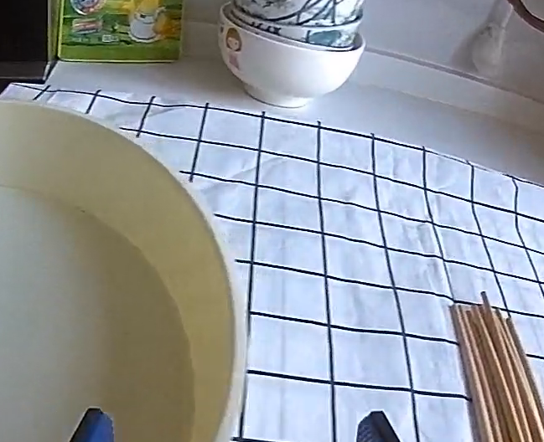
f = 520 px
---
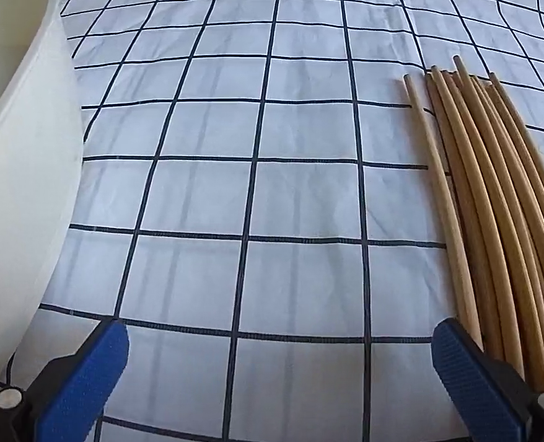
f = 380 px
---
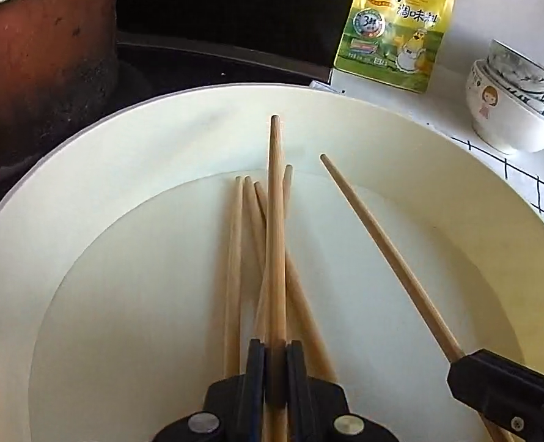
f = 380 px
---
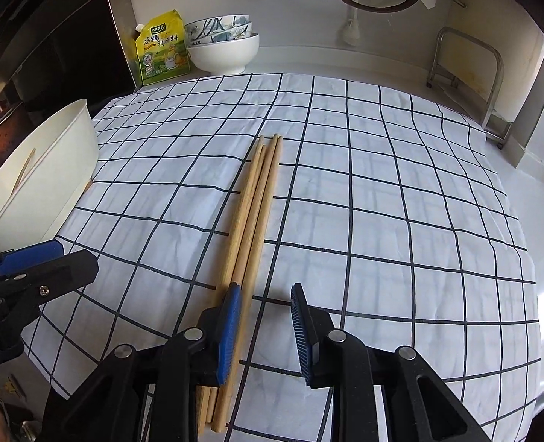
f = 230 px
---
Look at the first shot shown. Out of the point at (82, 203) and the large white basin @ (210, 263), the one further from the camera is the point at (82, 203).
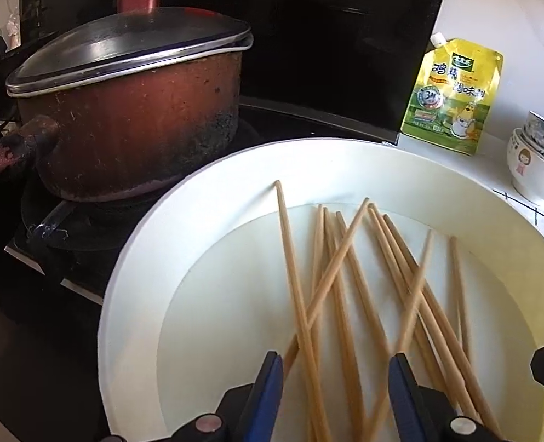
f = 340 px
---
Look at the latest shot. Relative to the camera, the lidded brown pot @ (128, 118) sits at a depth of 0.18 m.
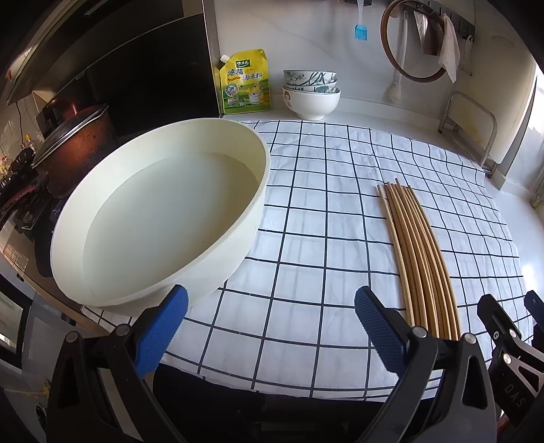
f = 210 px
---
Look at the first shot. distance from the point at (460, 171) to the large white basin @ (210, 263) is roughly 0.30 m
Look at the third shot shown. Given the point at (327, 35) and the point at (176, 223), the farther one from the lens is the point at (327, 35).
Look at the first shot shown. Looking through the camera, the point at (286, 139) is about 0.41 m away.
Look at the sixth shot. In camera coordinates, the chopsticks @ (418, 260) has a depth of 0.19 m.
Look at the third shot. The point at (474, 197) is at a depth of 0.21 m.
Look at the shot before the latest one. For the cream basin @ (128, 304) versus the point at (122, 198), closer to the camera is the cream basin @ (128, 304).
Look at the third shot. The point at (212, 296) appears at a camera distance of 0.17 m.
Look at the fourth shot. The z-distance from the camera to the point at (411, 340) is 0.11 m.
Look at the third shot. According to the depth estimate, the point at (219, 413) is 0.08 m from the camera.
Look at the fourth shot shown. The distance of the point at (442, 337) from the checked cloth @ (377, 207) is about 0.11 m.
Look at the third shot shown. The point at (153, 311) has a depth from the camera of 0.16 m.
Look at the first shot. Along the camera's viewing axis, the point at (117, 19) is 0.47 m out.
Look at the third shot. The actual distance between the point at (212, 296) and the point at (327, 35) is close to 0.32 m.
